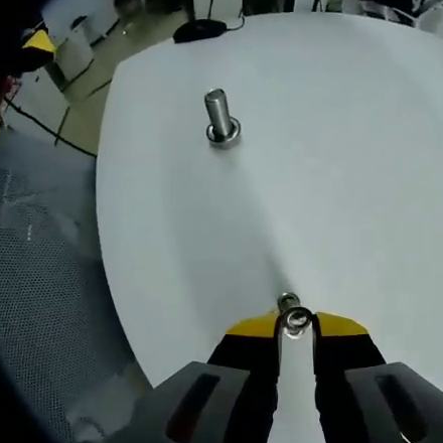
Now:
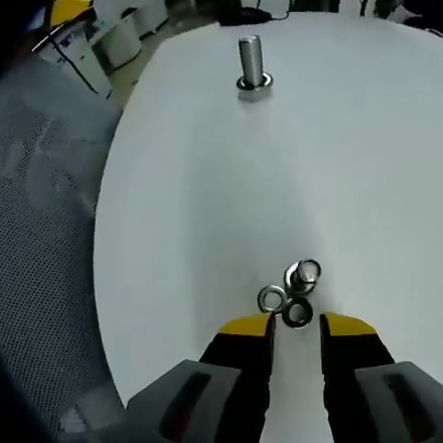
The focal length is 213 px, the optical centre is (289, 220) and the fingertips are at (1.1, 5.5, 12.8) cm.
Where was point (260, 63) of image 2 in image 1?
[227, 115]
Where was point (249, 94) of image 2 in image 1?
[219, 144]
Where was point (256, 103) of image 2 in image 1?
[227, 150]
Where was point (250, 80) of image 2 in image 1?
[219, 131]
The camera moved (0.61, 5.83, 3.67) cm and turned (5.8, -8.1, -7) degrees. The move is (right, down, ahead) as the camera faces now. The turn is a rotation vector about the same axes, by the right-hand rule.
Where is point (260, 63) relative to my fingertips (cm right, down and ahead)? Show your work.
Same point in image 1: (227, 115)
Lens distortion: too large to triangulate
Depth by eye: about 15.3 cm
Right of the camera: about -2.6 cm
Down from the camera: about -14.2 cm
Offset = (right, down, depth) - fingertips = (-2.6, -14.2, 15.3) - (1.1, 5.5, 12.8) = (-3.7, -19.7, 2.5) cm
Between the fingers? no
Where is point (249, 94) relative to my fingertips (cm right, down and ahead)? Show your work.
Same point in image 1: (219, 144)
Lens distortion: too large to triangulate
Depth by eye: about 17.6 cm
Right of the camera: about -3.8 cm
Down from the camera: about -12.2 cm
Offset = (right, down, depth) - fingertips = (-3.8, -12.2, 17.6) - (1.1, 5.5, 12.8) = (-4.9, -17.7, 4.8) cm
Between the fingers? no
